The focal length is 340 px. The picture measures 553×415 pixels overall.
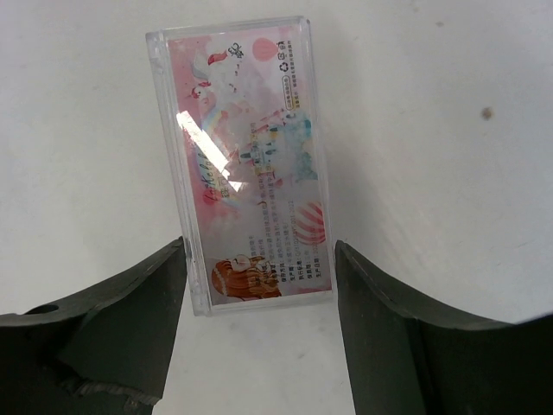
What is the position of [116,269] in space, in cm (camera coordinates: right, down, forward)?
(-11.1, 3.9, 23.2)

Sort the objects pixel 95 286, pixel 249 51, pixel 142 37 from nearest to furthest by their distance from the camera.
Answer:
pixel 95 286
pixel 249 51
pixel 142 37

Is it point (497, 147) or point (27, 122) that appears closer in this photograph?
point (497, 147)

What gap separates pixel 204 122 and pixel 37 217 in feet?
0.596

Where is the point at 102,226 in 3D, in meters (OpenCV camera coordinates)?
(-0.119, 0.010, 0.230)

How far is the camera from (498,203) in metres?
0.188

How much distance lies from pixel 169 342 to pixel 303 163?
0.270 ft

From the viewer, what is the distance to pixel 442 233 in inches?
7.67

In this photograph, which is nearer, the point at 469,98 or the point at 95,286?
the point at 95,286

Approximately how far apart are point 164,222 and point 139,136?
58 mm

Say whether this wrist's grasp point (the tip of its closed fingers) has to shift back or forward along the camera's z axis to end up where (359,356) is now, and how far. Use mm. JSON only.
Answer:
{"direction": "back", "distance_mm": 42}

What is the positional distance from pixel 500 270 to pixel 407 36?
14.2 cm

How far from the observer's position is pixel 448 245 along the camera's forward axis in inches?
7.68

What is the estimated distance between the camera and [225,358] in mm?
225

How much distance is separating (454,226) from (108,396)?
18.6 cm

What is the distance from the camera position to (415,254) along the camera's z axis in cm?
19.9

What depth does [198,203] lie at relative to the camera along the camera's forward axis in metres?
0.135

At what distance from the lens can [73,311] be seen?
7.3 cm

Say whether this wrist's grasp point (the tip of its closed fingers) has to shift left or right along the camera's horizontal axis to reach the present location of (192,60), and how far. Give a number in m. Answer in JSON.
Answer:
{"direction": "left", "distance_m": 0.026}

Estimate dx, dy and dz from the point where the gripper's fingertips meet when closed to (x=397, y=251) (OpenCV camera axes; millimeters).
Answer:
(78, 6, 51)

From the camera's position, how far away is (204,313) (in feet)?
0.468

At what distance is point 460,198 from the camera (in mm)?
191

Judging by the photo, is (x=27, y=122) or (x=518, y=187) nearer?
(x=518, y=187)

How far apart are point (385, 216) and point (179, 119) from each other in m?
0.128

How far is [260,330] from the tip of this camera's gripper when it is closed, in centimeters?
9.2

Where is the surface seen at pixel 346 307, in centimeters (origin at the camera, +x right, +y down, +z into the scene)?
(2.6, 3.5, 12.5)

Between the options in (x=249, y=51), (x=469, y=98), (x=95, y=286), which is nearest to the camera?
(x=95, y=286)
